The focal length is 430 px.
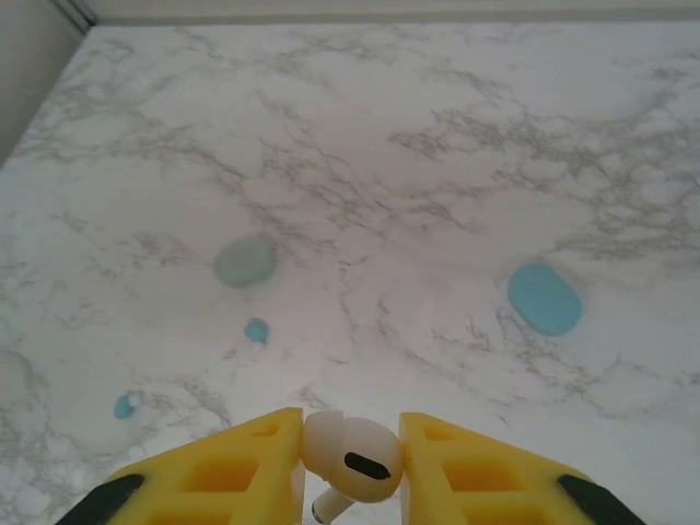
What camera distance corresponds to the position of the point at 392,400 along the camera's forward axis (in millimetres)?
355

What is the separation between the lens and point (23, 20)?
66.2 cm

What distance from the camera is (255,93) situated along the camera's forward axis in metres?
0.537

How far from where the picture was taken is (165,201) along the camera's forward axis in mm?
504

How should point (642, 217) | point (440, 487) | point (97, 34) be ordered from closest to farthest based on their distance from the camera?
point (440, 487)
point (642, 217)
point (97, 34)

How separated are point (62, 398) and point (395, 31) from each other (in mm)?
549

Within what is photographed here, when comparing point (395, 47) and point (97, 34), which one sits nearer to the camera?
point (395, 47)

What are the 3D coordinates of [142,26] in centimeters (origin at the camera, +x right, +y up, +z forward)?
(-32.0, 36.9, 66.0)

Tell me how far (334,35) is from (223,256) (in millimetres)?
321

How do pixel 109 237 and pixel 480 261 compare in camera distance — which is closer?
pixel 480 261

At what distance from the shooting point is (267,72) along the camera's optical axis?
546 millimetres

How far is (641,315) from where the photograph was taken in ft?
1.089

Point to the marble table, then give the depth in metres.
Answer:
(459, 175), 0.419 metres

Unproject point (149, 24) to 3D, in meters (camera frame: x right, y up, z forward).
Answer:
(-0.311, 0.374, 0.662)

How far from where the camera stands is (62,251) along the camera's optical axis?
1.694 ft

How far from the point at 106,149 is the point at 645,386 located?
64.5 centimetres

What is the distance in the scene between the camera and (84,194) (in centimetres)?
54.6

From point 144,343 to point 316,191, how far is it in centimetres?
23.5
